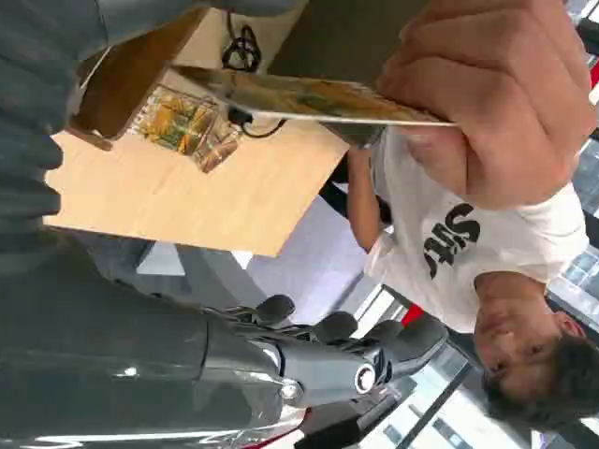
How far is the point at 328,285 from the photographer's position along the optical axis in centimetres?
314.5

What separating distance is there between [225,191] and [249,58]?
176mm

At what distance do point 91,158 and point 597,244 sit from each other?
331.5cm

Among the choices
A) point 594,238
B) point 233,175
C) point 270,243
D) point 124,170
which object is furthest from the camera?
point 594,238

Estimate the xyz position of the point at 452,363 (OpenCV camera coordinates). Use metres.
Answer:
(1.342, 1.220, 3.427)

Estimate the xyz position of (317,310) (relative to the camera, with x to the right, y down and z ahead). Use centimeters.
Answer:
(15.4, 69.6, 329.0)

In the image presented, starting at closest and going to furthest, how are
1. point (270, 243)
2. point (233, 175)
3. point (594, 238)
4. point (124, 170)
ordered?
point (124, 170), point (233, 175), point (270, 243), point (594, 238)

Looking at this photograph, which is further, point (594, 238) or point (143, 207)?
point (594, 238)

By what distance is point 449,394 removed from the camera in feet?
11.087

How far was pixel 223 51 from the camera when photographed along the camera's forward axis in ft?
1.362

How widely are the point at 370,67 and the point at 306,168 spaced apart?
0.347m

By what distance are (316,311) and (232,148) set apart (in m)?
2.930

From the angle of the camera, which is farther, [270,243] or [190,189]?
[270,243]

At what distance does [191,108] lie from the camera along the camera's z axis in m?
0.427

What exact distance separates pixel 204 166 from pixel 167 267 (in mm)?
1321

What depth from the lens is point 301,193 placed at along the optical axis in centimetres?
66.9

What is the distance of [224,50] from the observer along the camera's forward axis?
16.34 inches

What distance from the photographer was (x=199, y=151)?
46.9 centimetres

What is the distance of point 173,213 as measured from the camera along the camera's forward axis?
1.640 ft

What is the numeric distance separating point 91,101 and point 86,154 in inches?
5.57

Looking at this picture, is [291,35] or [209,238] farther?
[209,238]

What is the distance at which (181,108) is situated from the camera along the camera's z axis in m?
0.420

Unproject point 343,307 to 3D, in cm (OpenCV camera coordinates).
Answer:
(40.1, 73.9, 358.8)
